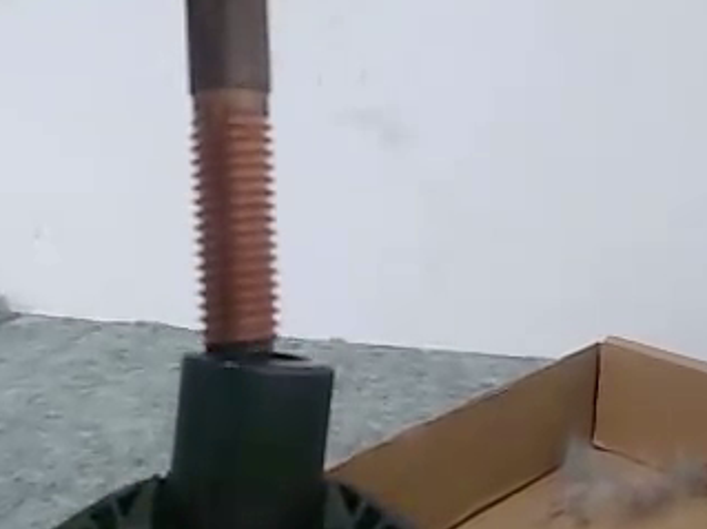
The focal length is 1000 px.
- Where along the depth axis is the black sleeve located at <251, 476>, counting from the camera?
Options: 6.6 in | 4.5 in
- 4.5 in
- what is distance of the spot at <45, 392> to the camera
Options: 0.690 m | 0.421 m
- 0.421 m
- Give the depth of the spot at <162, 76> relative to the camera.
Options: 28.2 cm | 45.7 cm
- 45.7 cm
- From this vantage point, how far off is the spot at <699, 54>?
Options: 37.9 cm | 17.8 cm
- 37.9 cm
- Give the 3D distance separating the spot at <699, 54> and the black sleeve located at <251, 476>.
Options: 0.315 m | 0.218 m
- 0.315 m
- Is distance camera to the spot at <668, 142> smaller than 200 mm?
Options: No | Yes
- No
